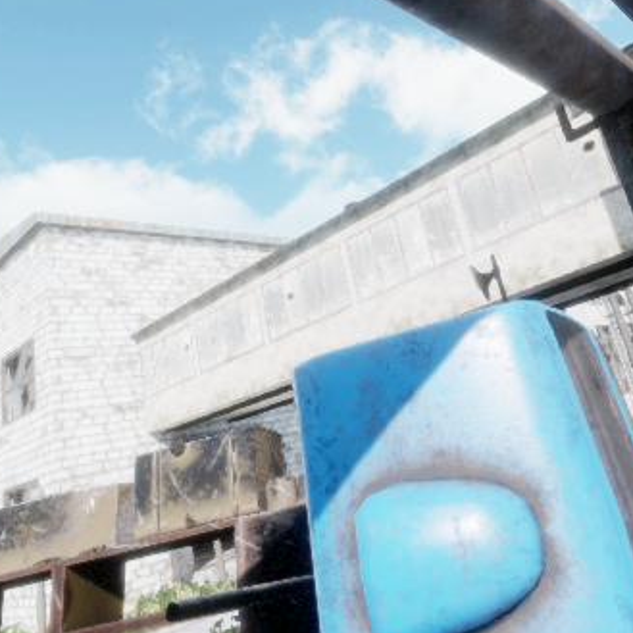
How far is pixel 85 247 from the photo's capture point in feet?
67.3

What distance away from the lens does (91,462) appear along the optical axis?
19.1 m

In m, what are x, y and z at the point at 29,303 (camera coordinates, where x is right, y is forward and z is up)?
(-8.56, 20.41, 0.65)

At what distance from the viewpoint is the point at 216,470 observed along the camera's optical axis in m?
6.91

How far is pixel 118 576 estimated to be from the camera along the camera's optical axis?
768 cm

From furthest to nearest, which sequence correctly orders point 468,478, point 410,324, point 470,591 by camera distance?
point 410,324, point 468,478, point 470,591

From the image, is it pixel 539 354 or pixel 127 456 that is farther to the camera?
pixel 127 456

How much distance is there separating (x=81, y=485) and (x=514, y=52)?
17.9 meters

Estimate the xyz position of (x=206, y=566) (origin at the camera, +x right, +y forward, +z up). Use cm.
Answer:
(-306, 2057, -725)

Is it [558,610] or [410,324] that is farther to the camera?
[410,324]

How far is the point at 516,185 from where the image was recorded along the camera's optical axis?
14224 mm

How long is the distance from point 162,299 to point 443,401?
18.8 m

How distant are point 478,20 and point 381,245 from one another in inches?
545

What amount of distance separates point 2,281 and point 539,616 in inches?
877

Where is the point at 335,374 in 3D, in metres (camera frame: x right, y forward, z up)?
(0.16, 4.28, -0.36)

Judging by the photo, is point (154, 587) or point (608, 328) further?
point (608, 328)

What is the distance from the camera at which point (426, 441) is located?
392cm

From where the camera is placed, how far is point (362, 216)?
13427mm

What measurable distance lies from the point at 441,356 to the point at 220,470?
3592 mm

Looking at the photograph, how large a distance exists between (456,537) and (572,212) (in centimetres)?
780

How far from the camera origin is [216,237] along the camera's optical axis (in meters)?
23.5

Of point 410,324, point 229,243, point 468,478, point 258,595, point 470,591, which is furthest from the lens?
point 229,243

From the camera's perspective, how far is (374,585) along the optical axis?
3541mm
